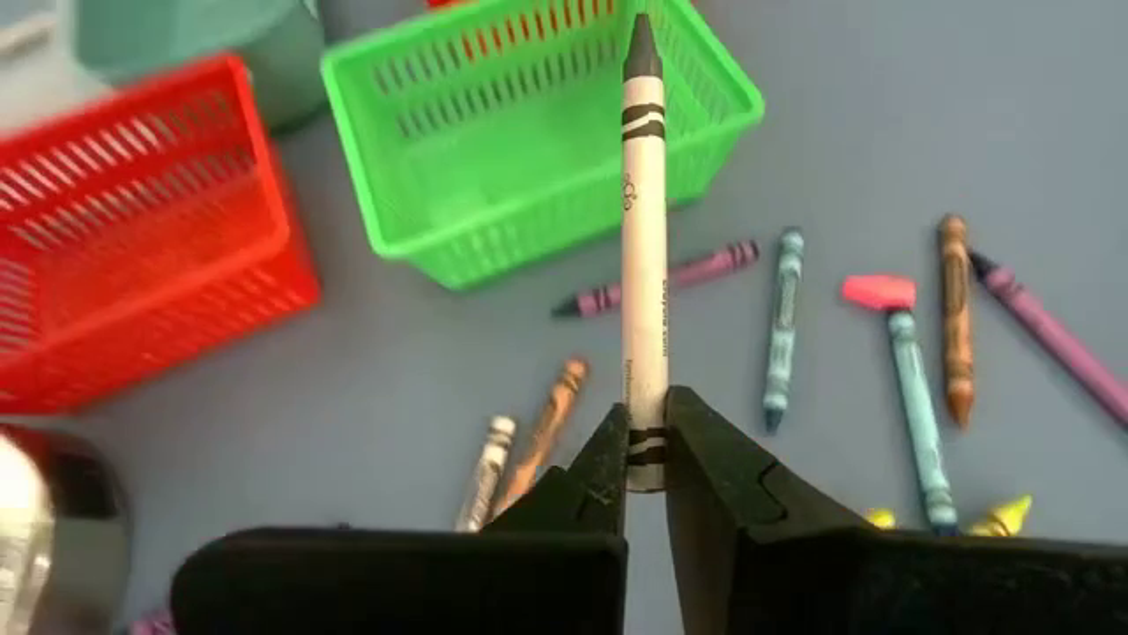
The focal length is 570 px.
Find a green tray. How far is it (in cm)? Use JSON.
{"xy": [476, 90], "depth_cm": 27.5}
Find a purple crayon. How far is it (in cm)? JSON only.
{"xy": [737, 254], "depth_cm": 24.1}
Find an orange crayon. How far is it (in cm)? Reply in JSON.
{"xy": [954, 228], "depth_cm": 23.6}
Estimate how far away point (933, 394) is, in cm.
21.6
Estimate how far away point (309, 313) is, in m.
0.254
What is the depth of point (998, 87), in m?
0.272
